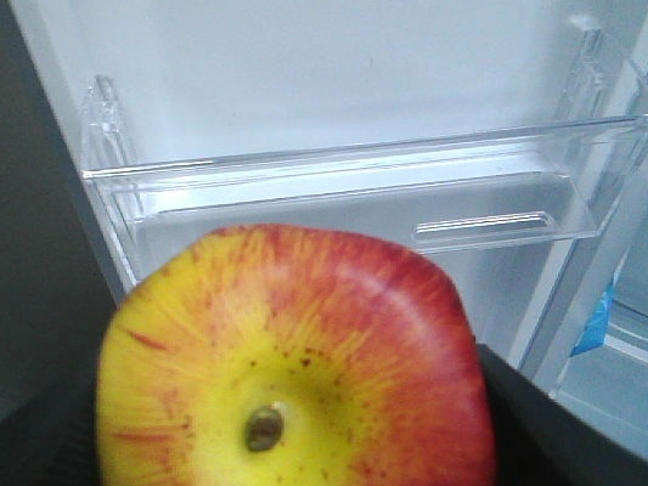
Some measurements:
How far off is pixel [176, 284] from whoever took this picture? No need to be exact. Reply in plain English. The camera is 9 cm from pixel [176, 284].
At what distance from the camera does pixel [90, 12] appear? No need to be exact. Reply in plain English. Its depth is about 29 cm.
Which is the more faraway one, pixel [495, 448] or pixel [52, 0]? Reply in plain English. Pixel [52, 0], by depth.
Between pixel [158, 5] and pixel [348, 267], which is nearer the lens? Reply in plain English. The closer one is pixel [348, 267].
